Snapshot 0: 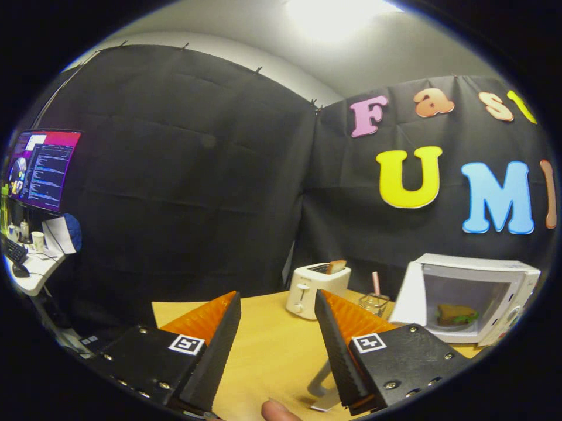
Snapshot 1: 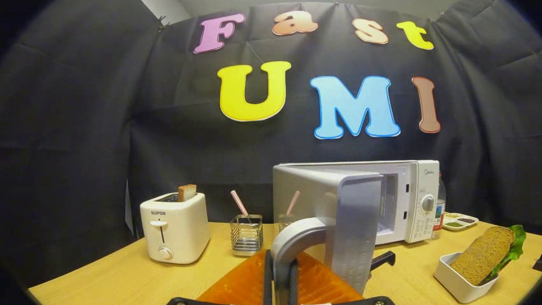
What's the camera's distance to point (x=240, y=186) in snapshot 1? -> Depth: 778mm.
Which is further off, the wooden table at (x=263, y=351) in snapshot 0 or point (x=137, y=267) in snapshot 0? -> Point (x=137, y=267) in snapshot 0 is further away.
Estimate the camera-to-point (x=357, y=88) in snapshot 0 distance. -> The camera is 1931mm from point (x=357, y=88) in snapshot 0.
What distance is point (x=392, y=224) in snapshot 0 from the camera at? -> Maybe 673mm.
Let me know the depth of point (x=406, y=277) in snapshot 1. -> It's about 256mm away.
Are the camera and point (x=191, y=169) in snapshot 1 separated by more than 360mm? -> yes
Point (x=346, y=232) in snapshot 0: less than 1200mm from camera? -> yes
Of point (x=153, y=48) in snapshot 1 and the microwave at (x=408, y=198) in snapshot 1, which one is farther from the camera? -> That would be point (x=153, y=48) in snapshot 1.
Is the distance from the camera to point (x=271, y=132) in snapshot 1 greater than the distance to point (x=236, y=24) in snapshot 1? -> no
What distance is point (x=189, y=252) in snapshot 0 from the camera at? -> Approximately 762mm.
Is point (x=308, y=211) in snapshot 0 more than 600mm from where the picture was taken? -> yes
